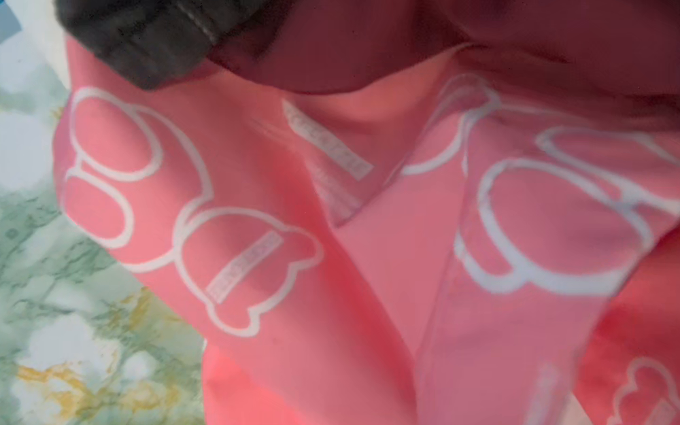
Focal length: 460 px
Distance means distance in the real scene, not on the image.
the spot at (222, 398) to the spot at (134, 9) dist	5 inches
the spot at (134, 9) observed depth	4 inches
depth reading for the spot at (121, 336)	8 inches
